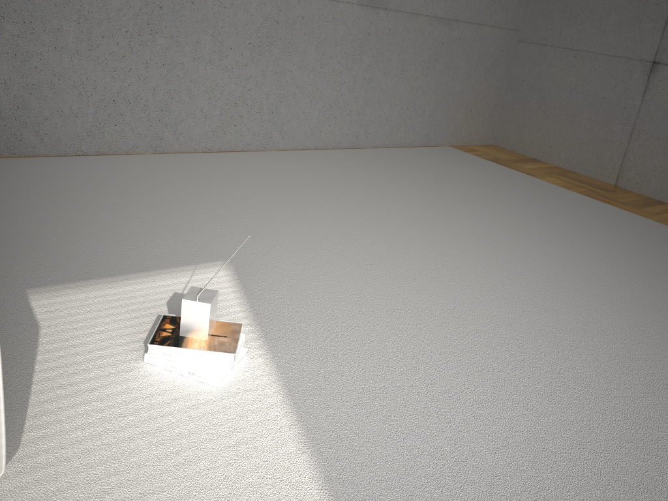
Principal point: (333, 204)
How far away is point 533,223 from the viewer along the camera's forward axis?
376 centimetres

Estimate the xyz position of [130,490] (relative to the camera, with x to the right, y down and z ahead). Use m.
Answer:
(-0.48, 0.67, 1.35)

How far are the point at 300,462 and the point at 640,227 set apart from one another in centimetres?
339

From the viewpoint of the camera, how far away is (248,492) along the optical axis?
139cm

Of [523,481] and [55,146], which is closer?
[523,481]

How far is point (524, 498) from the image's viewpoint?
1.50m

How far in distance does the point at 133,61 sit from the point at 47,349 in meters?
2.41

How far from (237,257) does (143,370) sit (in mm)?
910

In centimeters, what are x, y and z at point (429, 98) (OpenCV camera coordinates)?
(90, -100, 541)

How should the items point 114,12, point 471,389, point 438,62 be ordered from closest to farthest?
1. point 471,389
2. point 114,12
3. point 438,62

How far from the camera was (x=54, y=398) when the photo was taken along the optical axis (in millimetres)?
1597

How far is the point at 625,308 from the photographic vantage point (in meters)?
2.71

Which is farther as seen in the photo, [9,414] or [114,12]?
[114,12]

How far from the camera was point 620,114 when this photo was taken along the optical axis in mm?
5085

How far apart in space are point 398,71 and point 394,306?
314 cm

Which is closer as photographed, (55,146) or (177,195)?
(177,195)

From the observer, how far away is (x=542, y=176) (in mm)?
5101

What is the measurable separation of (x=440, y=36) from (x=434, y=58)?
0.19m

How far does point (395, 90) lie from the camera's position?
16.8ft

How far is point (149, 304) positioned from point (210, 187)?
1.45 metres

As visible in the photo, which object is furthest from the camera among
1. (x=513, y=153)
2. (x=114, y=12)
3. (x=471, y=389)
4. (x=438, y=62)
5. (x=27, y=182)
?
(x=513, y=153)

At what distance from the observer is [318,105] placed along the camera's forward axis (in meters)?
4.70

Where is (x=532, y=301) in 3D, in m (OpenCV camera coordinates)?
(0.91, 0.44, 2.64)
